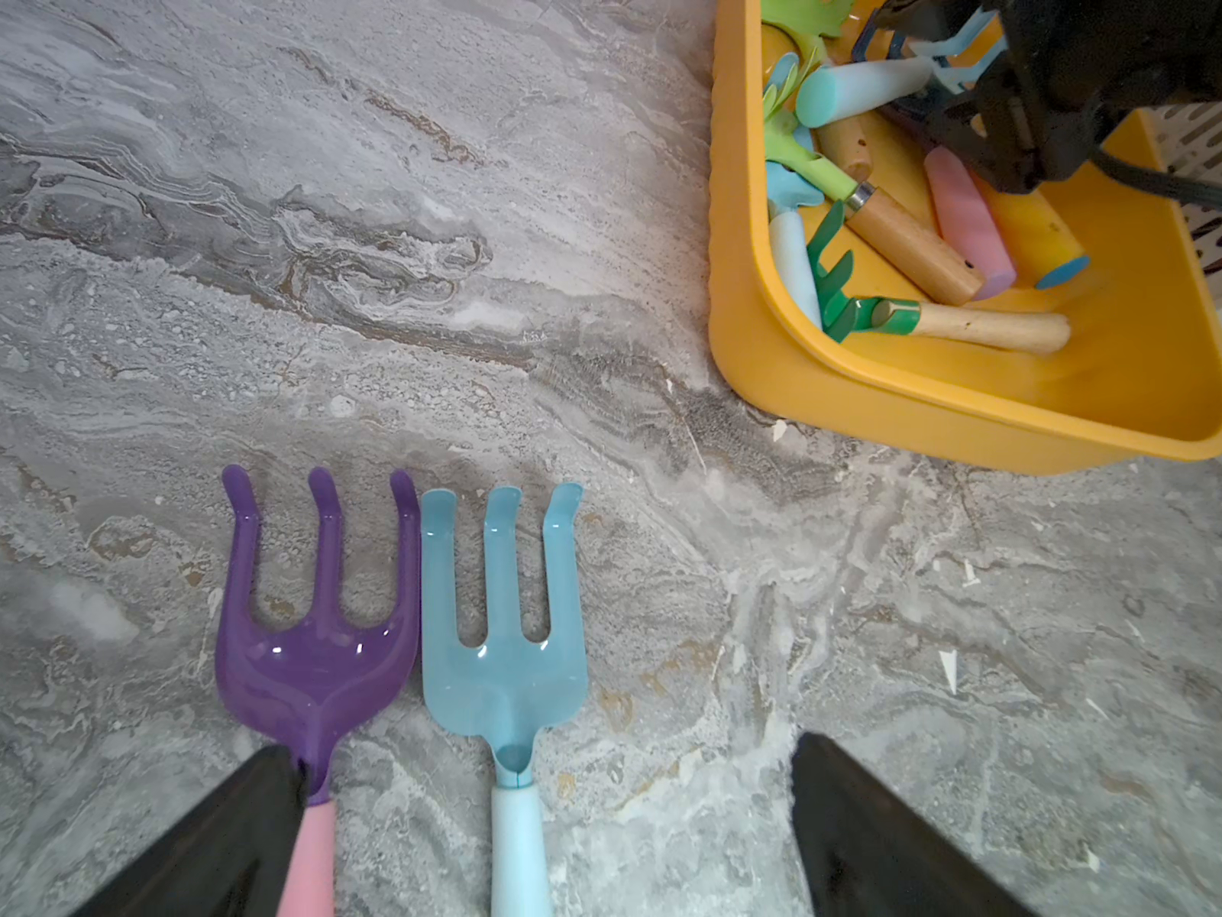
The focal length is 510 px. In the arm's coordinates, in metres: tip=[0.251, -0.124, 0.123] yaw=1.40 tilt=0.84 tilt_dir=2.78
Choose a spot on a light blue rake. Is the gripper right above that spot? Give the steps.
Light blue rake: pixel (505, 675)
Where the gripper would land: (489, 715)
Offset right in the picture ≈ 0.006 m
Offset up in the picture ≈ 0.012 m
Picture right, in the arm's axes = (cos(yaw), sin(yaw)) = (cos(1.40), sin(1.40)) = (0.170, 0.985)
Picture up, in the arm's axes = (-sin(yaw), cos(yaw)) = (-0.985, 0.170)
Move = offset right × picture right + offset up × picture up = 0.006 × (0.170, 0.985) + 0.012 × (-0.985, 0.170) = (-0.011, 0.008) m
New position = tip + move = (0.251, -0.124) + (-0.011, 0.008) = (0.240, -0.116) m
Length of the move = √((-0.011)² + 0.008²) = 0.014 m
Lined up (within 0.02 m)? 0.014 < 0.02, so yes
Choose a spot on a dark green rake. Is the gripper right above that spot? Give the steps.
Dark green rake: pixel (835, 277)
Where the gripper would land: (489, 715)
Offset right in the picture ≈ 0.180 m
Offset up in the picture ≈ 0.199 m
Picture right, in the arm's axes = (cos(yaw), sin(yaw)) = (cos(1.40), sin(1.40)) = (0.170, 0.985)
Picture up, in the arm's axes = (-sin(yaw), cos(yaw)) = (-0.985, 0.170)
Move = offset right × picture right + offset up × picture up = 0.180 × (0.170, 0.985) + 0.199 × (-0.985, 0.170) = (-0.165, 0.211) m
New position = tip + move = (0.251, -0.124) + (-0.165, 0.211) = (0.086, 0.087) m
Length of the move = √((-0.165)² + 0.211²) = 0.268 m
Lined up (within 0.02 m)? 0.268 ≥ 0.02, so no
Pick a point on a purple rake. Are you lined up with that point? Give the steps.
Purple rake: pixel (314, 675)
Where the gripper would land: (489, 715)
Offset right in the picture ≈ -0.062 m
Offset up in the picture ≈ 0.014 m
Picture right, in the arm's axes = (cos(yaw), sin(yaw)) = (cos(1.40), sin(1.40)) = (0.170, 0.985)
Picture up, in the arm's axes = (-sin(yaw), cos(yaw)) = (-0.985, 0.170)
Move = offset right × picture right + offset up × picture up = -0.062 × (0.170, 0.985) + 0.014 × (-0.985, 0.170) = (-0.024, -0.059) m
New position = tip + move = (0.251, -0.124) + (-0.024, -0.059) = (0.227, -0.183) m
Length of the move = √((-0.024)² + (-0.059)²) = 0.064 m
Lined up (within 0.02 m)? 0.064 ≥ 0.02, so no
